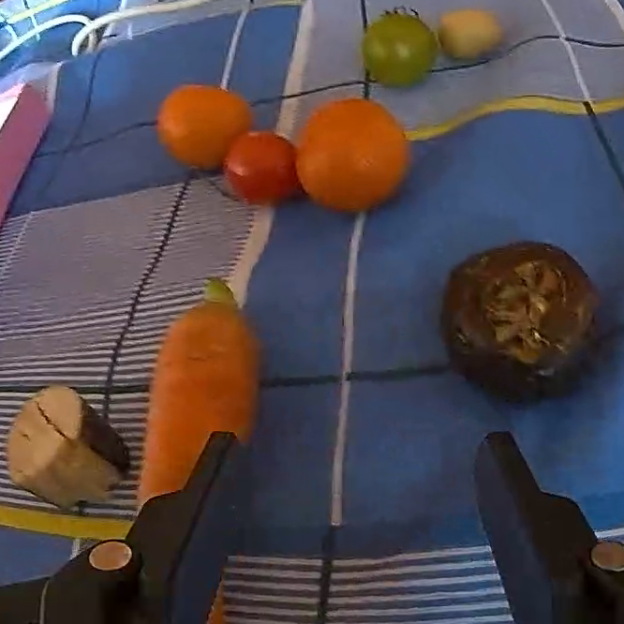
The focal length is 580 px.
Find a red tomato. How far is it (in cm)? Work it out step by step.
Location: (260, 158)
Edge pixels: (256, 131), (265, 203)
Span in pixels = √((265 - 256)² + (203 - 131)²) = 73 px
Real span ≈ 2.7 cm
Distance = focal length × real span / span in pixels = 580 × 2.7 / 73 = 21.5 cm
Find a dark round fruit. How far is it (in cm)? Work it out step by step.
Location: (520, 306)
Edge pixels: (441, 321), (595, 321)
Span in pixels = 595 - 441 = 154 px
Real span ≈ 3.8 cm
Distance = focal length × real span / span in pixels = 580 × 3.8 / 154 = 14.3 cm
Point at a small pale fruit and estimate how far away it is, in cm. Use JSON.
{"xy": [468, 32], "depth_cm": 23.6}
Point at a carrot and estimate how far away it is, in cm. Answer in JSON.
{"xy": [202, 391], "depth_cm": 13.9}
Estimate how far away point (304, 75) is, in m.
0.27
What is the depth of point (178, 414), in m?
0.14
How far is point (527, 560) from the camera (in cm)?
8.1
